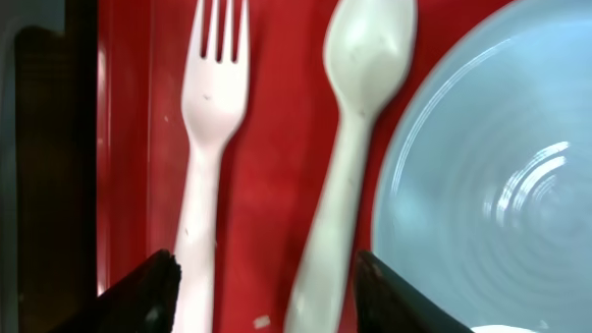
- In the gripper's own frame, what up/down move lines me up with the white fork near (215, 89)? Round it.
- Up: 4 centimeters
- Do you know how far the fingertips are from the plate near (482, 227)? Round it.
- ~11 centimeters
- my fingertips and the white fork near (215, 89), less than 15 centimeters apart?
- Yes
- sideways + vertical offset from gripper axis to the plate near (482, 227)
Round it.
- Right: 10 centimeters, down: 2 centimeters
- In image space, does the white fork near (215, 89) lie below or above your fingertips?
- Above
